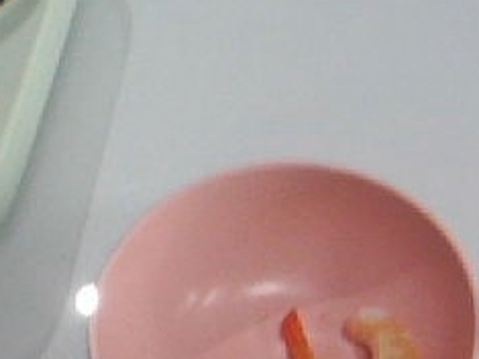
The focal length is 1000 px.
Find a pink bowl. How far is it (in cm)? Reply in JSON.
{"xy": [259, 241], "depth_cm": 39.7}
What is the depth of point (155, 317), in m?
0.372
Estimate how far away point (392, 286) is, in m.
0.389
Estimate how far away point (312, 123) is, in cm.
47.9
